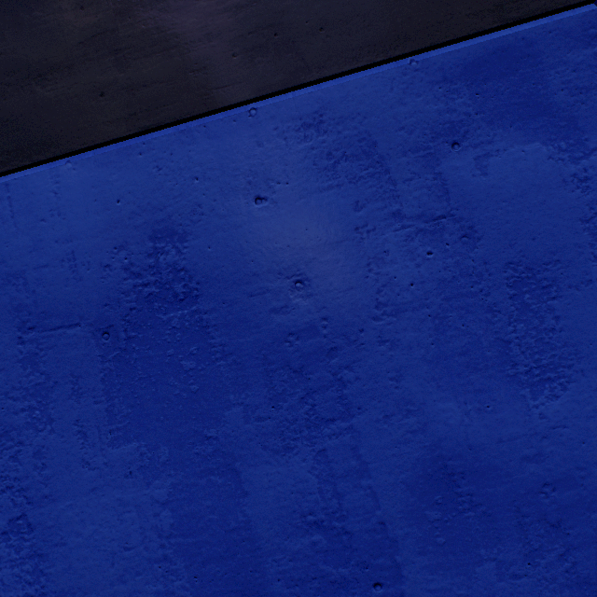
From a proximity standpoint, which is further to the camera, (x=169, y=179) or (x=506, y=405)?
(x=169, y=179)

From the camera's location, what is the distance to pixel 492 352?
1.46m

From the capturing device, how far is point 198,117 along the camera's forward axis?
1607mm

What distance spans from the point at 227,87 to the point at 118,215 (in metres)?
0.90

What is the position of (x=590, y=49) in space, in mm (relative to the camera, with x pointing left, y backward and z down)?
(-1471, -1506, -1254)

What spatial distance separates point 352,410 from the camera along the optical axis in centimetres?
149

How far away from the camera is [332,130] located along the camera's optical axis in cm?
156

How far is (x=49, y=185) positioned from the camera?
5.33 ft

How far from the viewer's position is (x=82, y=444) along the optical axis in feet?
5.08

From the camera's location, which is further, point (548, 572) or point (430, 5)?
point (430, 5)

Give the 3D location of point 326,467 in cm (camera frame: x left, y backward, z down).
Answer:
(-14, -148, 84)

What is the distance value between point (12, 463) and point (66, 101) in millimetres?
1964

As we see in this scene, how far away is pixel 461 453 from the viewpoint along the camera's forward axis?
4.75 ft

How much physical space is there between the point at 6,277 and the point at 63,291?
0.33 metres

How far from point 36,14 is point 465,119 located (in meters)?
2.42

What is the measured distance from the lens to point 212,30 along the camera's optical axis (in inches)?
63.7

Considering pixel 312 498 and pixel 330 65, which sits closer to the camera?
pixel 312 498

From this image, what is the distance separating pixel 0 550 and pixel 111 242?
1.69 metres

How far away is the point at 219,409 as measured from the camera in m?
1.52

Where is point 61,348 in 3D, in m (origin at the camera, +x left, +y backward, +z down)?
(1.26, -1.58, 0.26)

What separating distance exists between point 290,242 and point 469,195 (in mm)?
933
